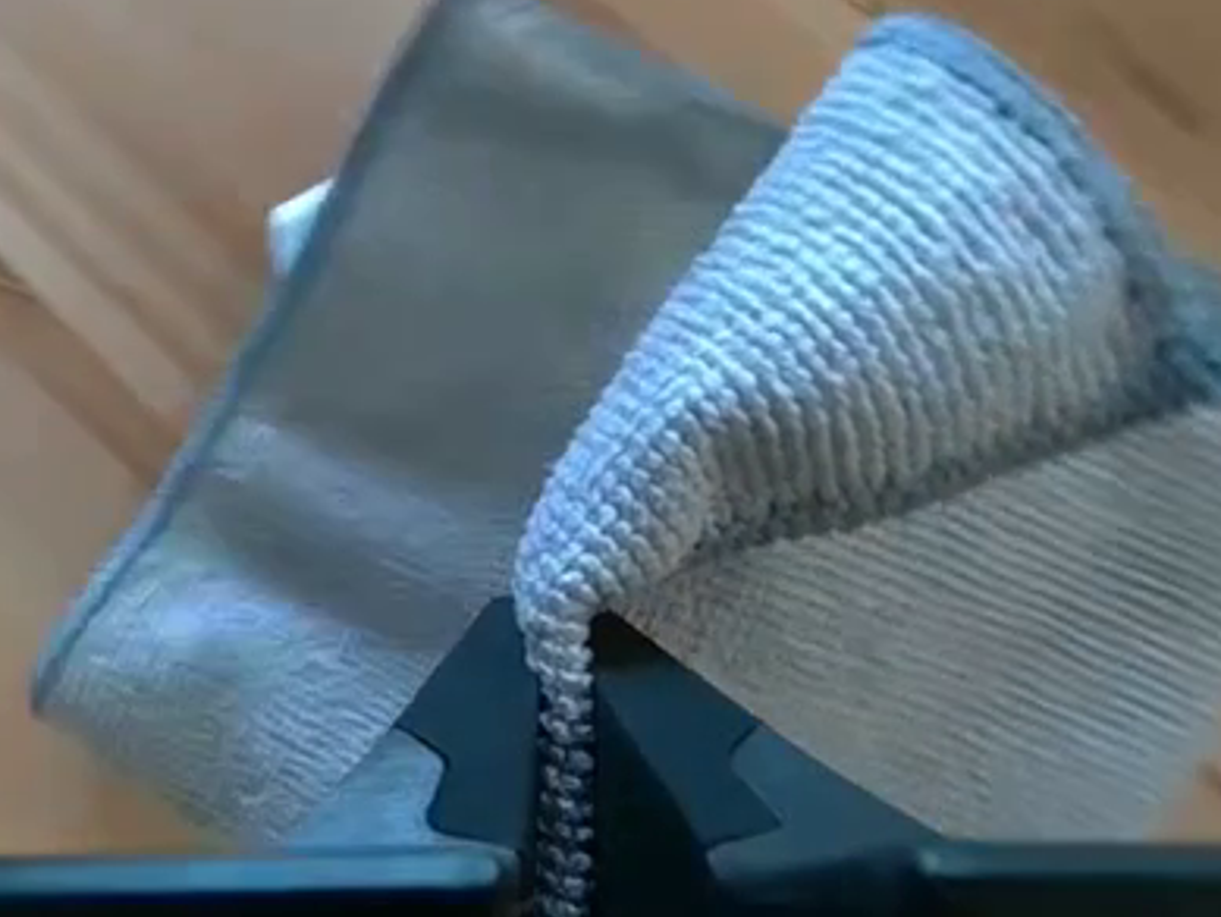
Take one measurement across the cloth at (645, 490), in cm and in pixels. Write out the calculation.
Actual span ≈ 16.3 cm
Endpoints: (290, 278), (1163, 800)
Span in the image = sqrt((1163 - 290)^2 + (800 - 278)^2) = 1017 px
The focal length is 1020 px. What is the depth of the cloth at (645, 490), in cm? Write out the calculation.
Depth = focal length * actual span / span in the image = 1020 * 16.3 / 1017 = 16.3 cm
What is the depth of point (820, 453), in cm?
10.8
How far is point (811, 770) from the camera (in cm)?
6.8
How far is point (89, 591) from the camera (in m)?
0.181
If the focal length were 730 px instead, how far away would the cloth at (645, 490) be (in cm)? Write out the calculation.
Depth = focal length * actual span / span in the image = 730 * 16.3 / 1017 = 11.7 cm
